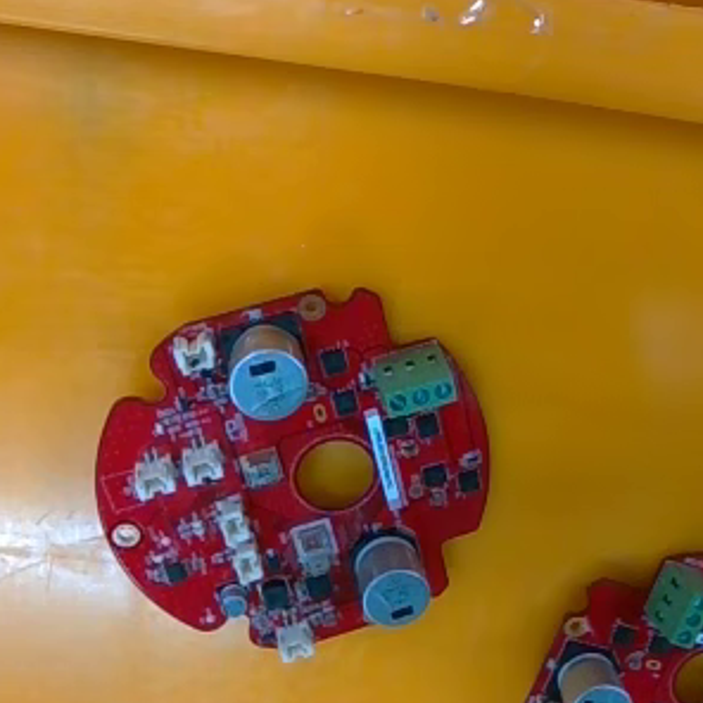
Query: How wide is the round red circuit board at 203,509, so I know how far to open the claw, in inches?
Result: I'd put it at 3.6 inches.
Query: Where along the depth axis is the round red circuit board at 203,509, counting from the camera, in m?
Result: I'd estimate 0.215 metres.
